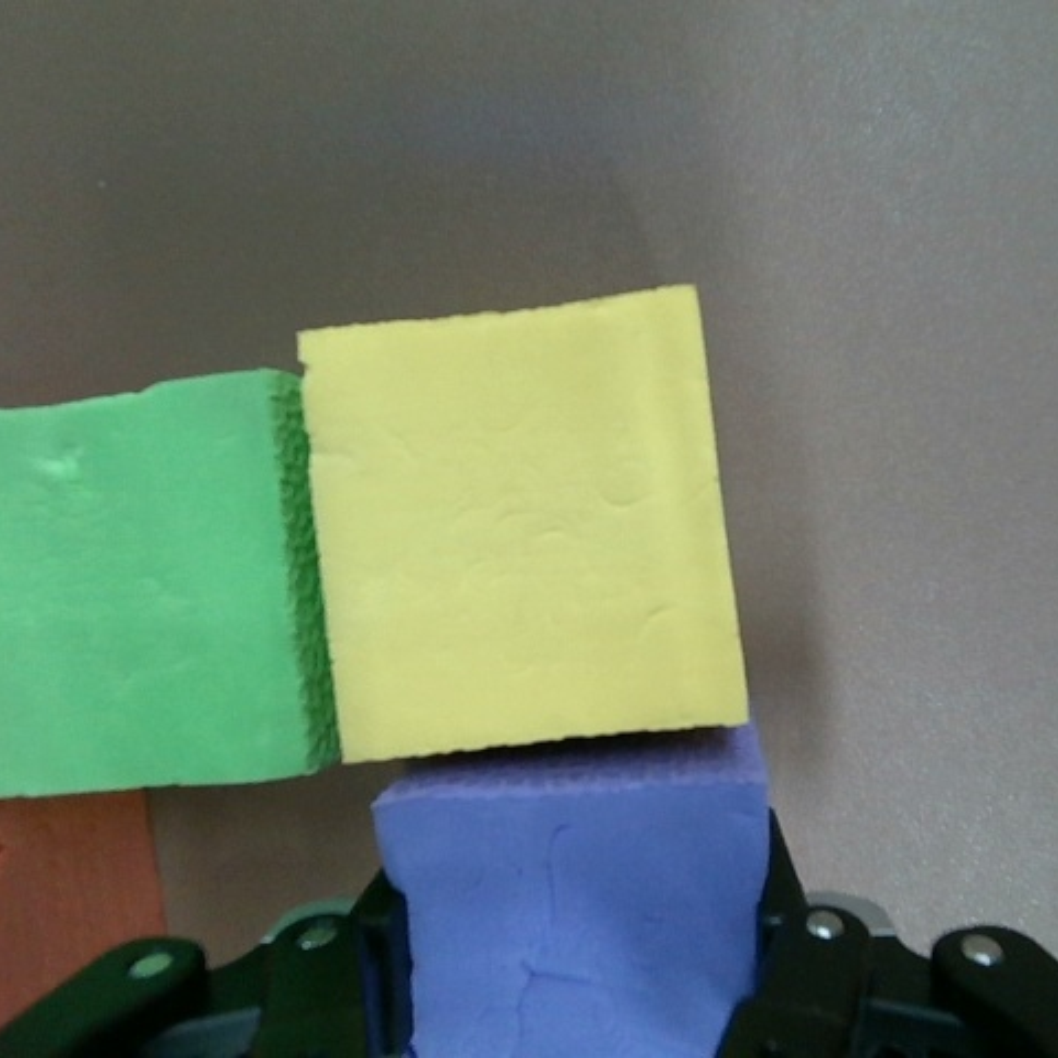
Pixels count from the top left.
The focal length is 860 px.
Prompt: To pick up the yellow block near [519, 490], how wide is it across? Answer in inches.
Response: About 2.3 inches, judging by the image.

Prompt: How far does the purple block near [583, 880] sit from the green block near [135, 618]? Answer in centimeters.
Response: Around 7.7 centimeters.

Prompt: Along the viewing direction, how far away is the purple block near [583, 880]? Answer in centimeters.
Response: About 12.2 centimeters.

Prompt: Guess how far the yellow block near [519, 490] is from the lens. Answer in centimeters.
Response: It's about 12.3 centimeters away.

